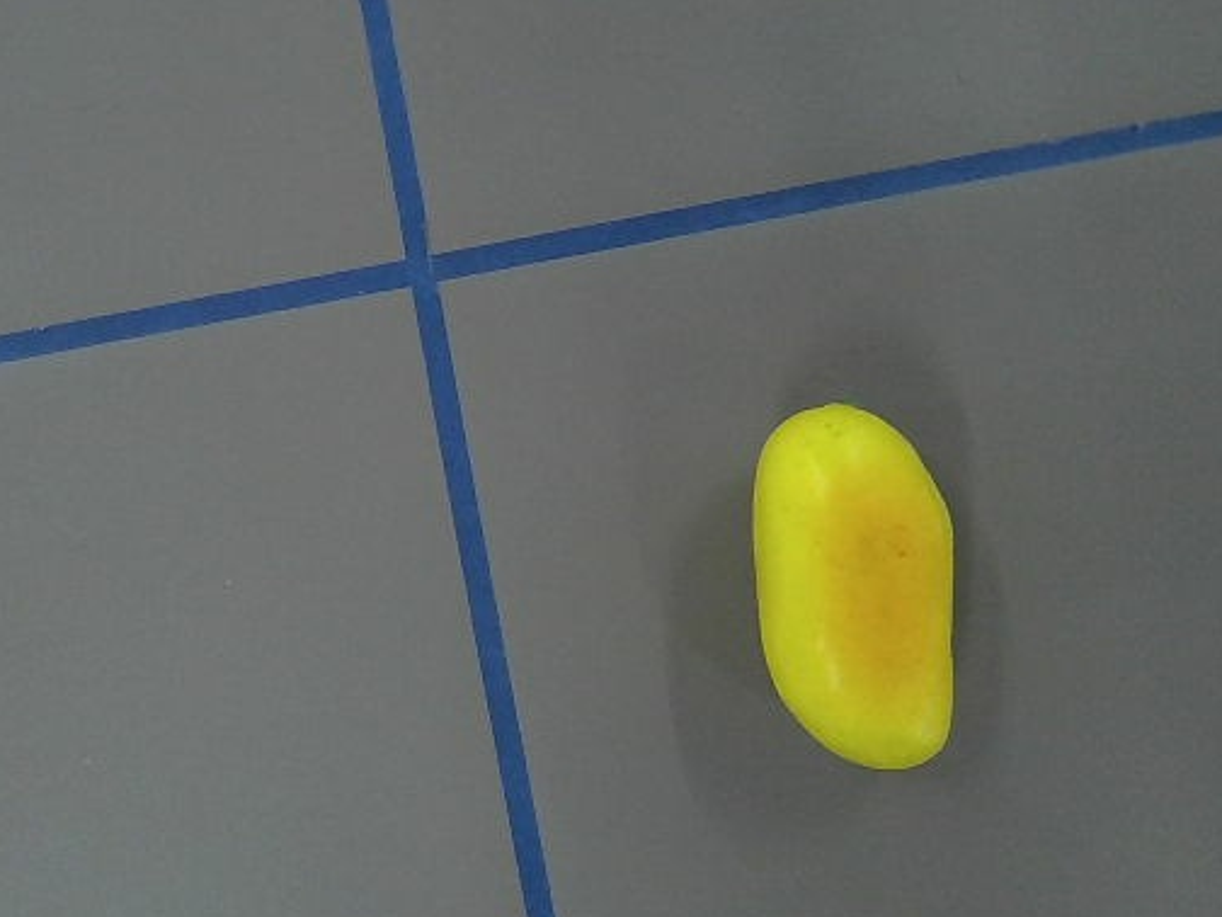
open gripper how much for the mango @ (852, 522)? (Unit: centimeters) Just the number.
6.3
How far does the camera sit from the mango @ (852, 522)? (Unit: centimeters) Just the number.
36.5
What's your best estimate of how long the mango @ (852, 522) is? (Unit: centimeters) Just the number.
12.1
